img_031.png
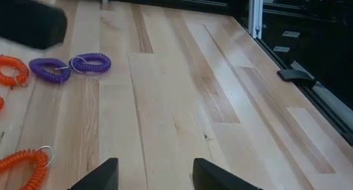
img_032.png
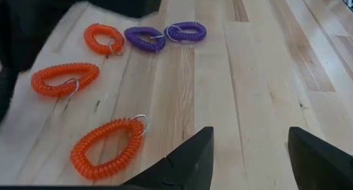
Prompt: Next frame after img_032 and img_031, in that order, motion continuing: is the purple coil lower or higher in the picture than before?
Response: Lower.

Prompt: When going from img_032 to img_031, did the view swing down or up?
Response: Up.

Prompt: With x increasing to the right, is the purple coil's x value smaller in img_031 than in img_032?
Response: Yes.

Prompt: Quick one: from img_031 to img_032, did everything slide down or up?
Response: Up.

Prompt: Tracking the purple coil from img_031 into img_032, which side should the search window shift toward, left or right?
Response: Right.

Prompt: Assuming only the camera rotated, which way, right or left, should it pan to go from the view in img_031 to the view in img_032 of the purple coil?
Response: Left.

